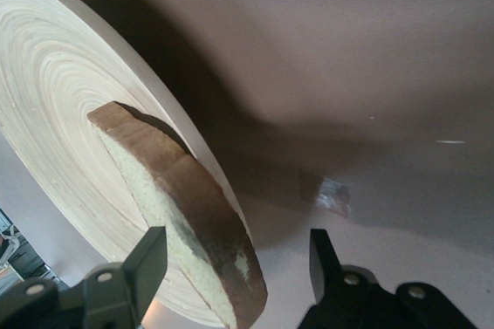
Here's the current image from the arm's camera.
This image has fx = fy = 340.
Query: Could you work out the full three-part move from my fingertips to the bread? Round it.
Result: Shift 3 cm left, 3 cm up and 2 cm back.
